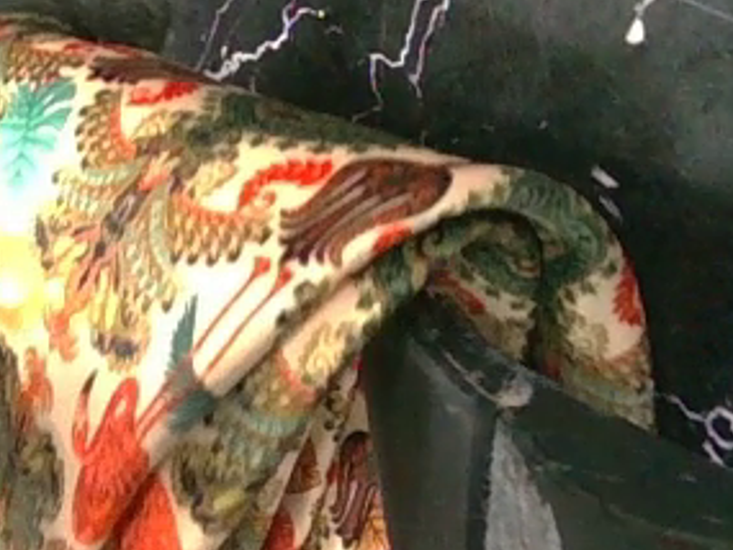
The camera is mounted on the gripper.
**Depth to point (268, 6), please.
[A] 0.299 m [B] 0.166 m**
[B] 0.166 m

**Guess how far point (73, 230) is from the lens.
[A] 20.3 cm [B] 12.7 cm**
[B] 12.7 cm

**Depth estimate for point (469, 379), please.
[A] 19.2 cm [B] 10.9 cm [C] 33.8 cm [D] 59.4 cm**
[B] 10.9 cm

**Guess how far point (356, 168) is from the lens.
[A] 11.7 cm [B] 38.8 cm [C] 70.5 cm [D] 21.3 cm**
[A] 11.7 cm

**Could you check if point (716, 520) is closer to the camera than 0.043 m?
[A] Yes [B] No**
[B] No

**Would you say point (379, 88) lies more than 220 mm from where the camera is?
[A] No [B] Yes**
[A] No

